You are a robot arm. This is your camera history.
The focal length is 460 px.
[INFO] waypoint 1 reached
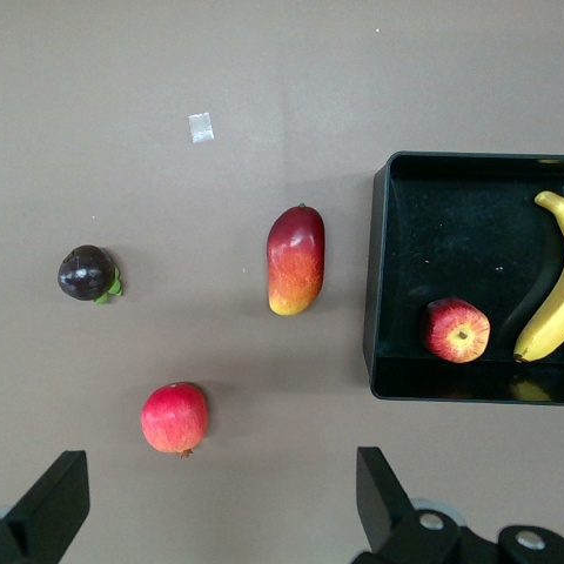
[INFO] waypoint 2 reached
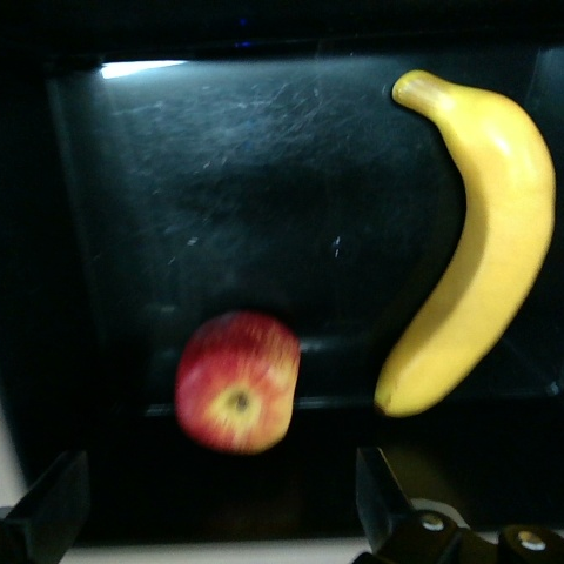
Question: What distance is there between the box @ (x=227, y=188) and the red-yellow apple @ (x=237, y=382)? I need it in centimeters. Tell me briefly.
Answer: Straight line: 10.6 cm.

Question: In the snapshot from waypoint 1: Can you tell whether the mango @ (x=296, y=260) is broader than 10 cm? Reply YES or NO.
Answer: NO

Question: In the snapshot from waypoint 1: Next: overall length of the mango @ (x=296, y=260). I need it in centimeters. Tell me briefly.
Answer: Looks like 11.5 cm.

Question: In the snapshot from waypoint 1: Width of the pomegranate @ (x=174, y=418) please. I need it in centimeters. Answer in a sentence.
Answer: It's about 7.8 cm across.

